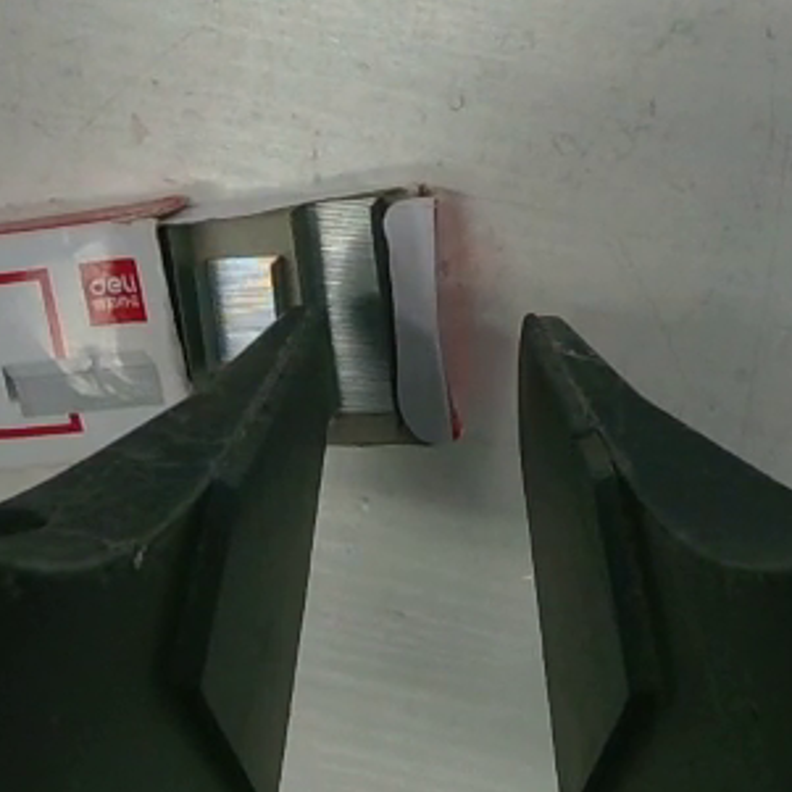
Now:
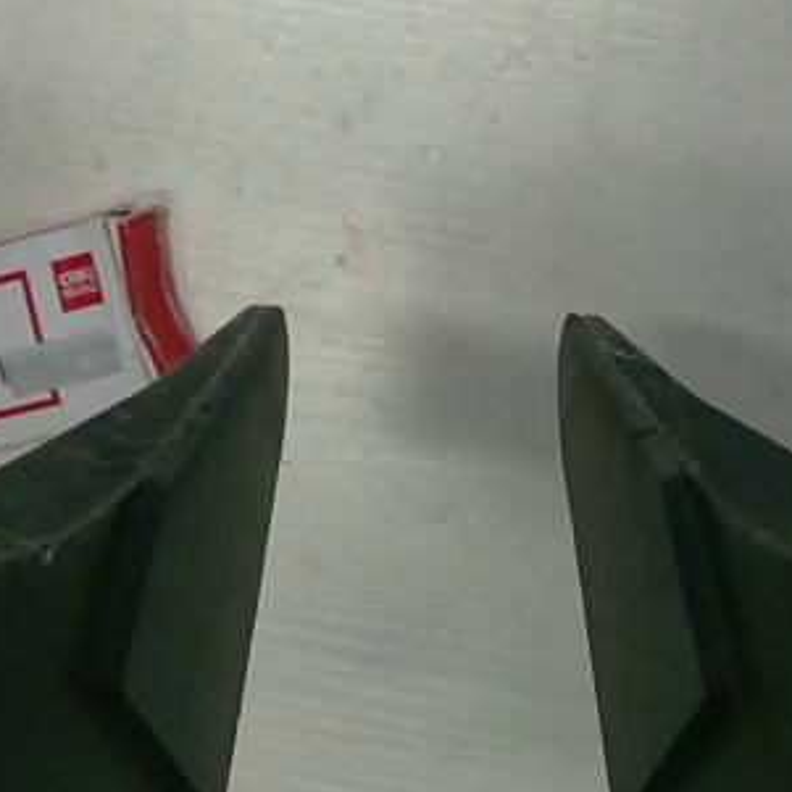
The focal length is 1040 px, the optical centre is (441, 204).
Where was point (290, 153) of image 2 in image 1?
[386, 134]
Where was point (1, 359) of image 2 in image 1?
[10, 371]
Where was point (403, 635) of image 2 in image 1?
[494, 694]
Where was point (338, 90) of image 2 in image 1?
[451, 59]
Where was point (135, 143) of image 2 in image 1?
[186, 110]
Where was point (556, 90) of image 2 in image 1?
[733, 75]
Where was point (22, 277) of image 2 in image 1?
[42, 277]
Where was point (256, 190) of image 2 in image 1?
[340, 177]
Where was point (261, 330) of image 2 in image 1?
on the gripper
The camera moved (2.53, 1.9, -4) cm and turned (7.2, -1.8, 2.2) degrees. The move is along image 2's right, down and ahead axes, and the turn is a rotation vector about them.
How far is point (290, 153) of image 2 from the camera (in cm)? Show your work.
In image 1: (386, 134)
Lens distortion: small
Without the rotation = (386, 134) rotated by (-7.2, 1.8, -2.2) degrees = (419, 266)
Parallax in x = 419 - 290 = 129 px
Pixels from centre = 419 - 441 = -22 px
Depth = (focal length * move right - pixels from centre * move ahead) / parallax = (1040 * 2.53 - (-22) * (-4)) / 129 = (2631.2 - 88) / 129 = 2543.2 / 129 = 19.7 cm
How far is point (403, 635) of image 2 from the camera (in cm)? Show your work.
In image 1: (494, 694)
Lens distortion: small
Without the rotation = (494, 694) rotated by (-7.2, 1.8, -2.2) degrees = (555, 863)
Parallax in y = 863 - 635 = 228 px
Pixels from centre = 863 - 204 = 659 px
Depth = (focal length * move down - pixels from centre * move ahead) / parallax = (1040 * 1.9 - 659 * (-4)) / 228 = (1976 - (-2636)) / 228 = 4612 / 228 = 20.2 cm
